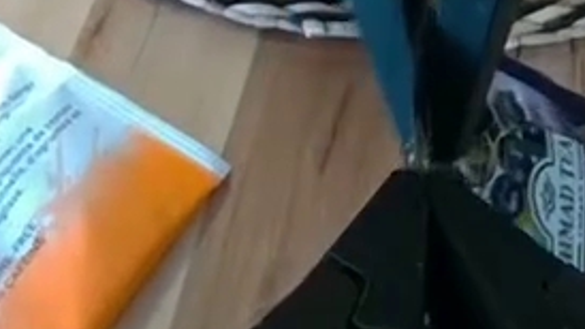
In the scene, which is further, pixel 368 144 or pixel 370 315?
pixel 368 144

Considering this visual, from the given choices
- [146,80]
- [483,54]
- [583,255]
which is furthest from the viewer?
[146,80]

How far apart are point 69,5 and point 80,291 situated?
0.074 metres

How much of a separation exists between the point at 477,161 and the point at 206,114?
0.064 meters

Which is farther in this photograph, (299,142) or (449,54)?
(299,142)

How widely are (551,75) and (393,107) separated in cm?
6.3

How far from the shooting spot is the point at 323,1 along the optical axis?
0.170 meters

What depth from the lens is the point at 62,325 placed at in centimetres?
14.4

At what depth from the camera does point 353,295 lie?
0.225 feet

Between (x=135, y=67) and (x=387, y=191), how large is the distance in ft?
0.306

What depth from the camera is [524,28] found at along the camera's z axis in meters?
0.164

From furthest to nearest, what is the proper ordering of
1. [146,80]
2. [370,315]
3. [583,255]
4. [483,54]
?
[146,80] > [583,255] > [483,54] > [370,315]

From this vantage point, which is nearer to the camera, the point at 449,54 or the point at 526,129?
the point at 449,54

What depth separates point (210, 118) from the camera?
0.165 meters

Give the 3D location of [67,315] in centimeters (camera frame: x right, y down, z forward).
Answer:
(-4.3, 2.9, 14.4)

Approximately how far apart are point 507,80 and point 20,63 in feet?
0.384

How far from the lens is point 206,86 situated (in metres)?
0.168

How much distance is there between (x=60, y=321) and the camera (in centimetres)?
14.4

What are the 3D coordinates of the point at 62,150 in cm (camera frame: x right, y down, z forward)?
(-5.0, -0.4, 15.8)

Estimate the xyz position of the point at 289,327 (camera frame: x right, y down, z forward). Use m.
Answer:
(0.000, 0.014, 0.063)

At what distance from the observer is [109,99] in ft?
0.539

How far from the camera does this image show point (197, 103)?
166 millimetres

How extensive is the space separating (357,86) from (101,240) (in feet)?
0.219
